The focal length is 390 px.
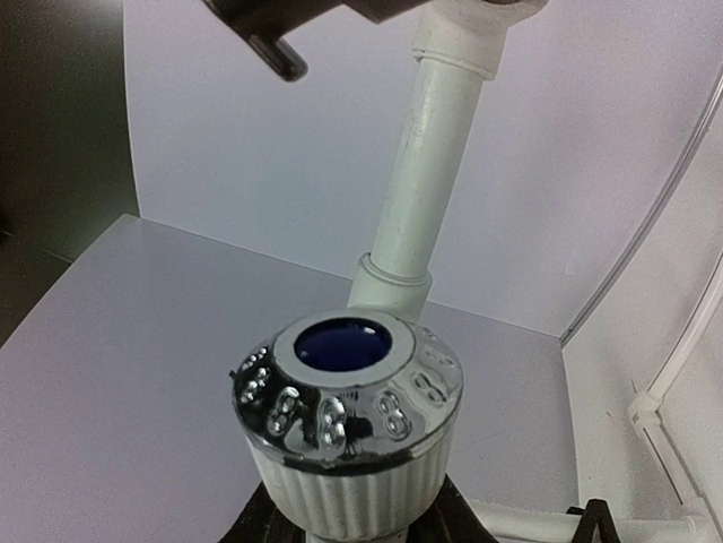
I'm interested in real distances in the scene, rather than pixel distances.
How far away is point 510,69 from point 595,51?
12.6cm

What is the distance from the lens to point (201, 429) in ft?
1.56

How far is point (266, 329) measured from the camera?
2.031 feet

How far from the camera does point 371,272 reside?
0.497ft

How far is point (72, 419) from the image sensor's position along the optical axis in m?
0.43

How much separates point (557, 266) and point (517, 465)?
1.107ft

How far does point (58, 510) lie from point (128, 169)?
67.0 centimetres

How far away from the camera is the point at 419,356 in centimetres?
6.2

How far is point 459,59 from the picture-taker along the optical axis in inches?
4.49

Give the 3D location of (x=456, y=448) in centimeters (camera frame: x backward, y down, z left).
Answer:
(-51.8, 25.8, -15.2)

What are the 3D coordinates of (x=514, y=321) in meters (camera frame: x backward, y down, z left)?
(-0.711, 0.097, -0.314)

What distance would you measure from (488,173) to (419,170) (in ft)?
1.51

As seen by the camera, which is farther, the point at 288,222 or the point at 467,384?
the point at 288,222

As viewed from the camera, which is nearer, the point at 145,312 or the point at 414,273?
the point at 414,273

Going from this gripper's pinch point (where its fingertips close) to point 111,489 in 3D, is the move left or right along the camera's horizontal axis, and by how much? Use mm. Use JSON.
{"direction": "left", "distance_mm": 315}

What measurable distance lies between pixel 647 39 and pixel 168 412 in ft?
2.74

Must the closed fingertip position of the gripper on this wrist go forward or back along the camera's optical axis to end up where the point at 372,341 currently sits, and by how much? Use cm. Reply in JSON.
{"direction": "back", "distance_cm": 2.7}

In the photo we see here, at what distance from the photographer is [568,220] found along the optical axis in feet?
1.81

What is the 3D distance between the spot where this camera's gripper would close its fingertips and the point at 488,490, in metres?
0.50

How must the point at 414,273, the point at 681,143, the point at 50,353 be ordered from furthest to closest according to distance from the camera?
1. the point at 50,353
2. the point at 681,143
3. the point at 414,273

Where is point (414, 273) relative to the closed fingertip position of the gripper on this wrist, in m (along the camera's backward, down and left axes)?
(-0.055, -0.051, -0.021)

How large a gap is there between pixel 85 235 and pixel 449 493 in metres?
1.16

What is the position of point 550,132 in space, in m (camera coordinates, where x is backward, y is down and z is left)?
(-0.478, -0.196, -0.279)

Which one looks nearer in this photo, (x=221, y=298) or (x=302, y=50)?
(x=302, y=50)

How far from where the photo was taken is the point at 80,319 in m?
0.55

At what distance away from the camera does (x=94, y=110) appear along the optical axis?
2.158 feet

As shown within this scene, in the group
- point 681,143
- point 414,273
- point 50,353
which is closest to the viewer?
point 414,273
